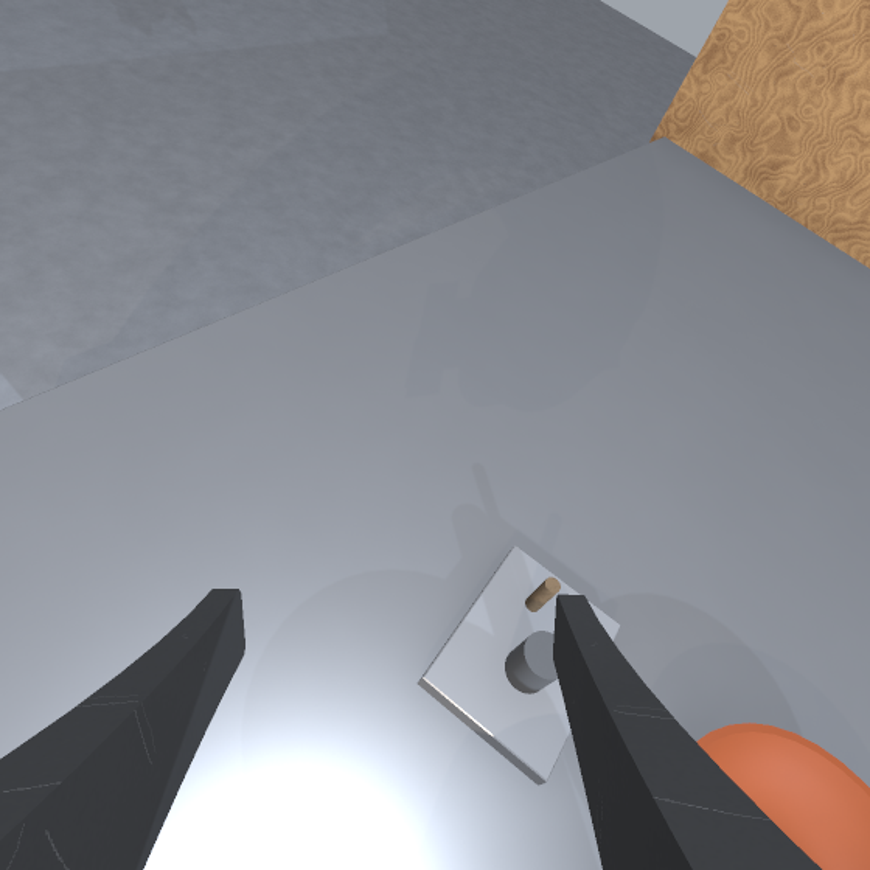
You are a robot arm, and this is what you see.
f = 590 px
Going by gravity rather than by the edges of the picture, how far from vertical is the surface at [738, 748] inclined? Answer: 35 degrees
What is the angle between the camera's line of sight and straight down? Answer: 40 degrees
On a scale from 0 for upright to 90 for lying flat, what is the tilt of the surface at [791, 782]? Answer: 47 degrees
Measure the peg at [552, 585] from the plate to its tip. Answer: 2.0 cm
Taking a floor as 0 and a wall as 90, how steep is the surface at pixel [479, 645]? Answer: 0 degrees
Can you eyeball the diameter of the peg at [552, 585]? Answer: 0.6 cm
